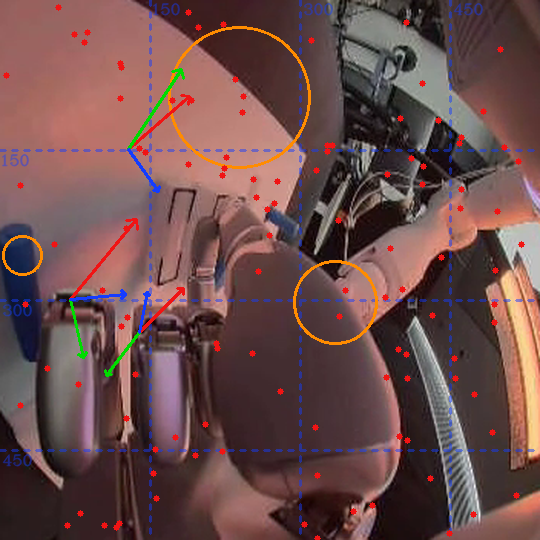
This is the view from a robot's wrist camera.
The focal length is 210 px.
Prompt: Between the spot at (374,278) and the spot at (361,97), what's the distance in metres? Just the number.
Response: 0.503

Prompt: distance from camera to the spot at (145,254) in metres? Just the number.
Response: 0.116

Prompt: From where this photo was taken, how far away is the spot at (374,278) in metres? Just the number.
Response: 0.382

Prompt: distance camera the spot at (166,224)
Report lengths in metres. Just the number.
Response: 0.110

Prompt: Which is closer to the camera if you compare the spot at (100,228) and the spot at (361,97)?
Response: spot at (100,228)

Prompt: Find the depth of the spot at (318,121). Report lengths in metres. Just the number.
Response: 0.323

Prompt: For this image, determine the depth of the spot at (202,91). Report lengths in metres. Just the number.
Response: 0.103

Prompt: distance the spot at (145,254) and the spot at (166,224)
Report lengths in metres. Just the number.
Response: 0.024

